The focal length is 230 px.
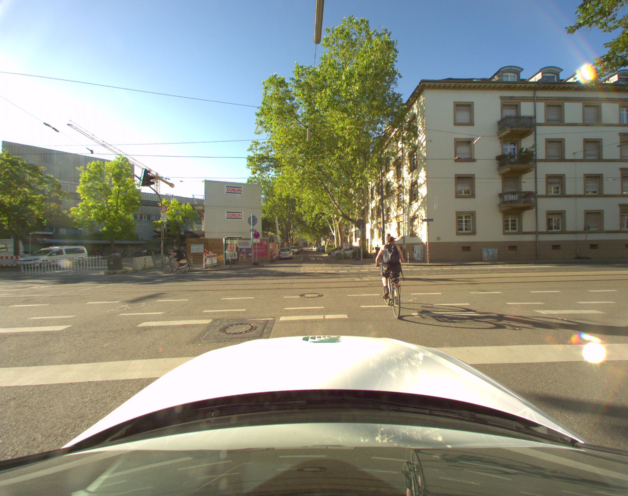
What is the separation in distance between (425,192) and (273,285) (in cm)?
1673

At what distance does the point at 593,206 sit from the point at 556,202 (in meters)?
3.50

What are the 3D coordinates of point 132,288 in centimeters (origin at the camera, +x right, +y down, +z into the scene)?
(-752, 168, 952)

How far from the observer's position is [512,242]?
809 inches

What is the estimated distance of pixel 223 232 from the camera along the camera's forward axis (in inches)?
1020

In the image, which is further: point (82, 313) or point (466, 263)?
point (466, 263)

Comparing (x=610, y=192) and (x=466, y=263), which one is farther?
(x=610, y=192)

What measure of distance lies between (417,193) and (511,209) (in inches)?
310

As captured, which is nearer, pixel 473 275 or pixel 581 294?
pixel 581 294

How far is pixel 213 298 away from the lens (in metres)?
7.09

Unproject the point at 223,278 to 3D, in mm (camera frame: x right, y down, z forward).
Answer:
(-5030, 1665, 12383)

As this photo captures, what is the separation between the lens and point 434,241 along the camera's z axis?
20152 mm

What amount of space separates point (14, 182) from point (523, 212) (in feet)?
144

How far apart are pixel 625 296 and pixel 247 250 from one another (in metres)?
24.7

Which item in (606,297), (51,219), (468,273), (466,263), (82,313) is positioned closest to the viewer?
(82,313)

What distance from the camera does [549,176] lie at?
2089 centimetres

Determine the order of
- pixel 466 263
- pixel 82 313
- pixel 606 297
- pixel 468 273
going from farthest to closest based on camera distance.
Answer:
pixel 466 263 > pixel 468 273 > pixel 606 297 > pixel 82 313

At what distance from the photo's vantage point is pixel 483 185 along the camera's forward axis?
20413 mm

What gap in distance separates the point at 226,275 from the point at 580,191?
30.1m

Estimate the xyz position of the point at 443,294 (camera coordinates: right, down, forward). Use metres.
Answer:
(3.81, 1.45, 7.16)

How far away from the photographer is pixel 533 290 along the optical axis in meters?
7.71

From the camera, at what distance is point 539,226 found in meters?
20.7

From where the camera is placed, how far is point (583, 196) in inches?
819
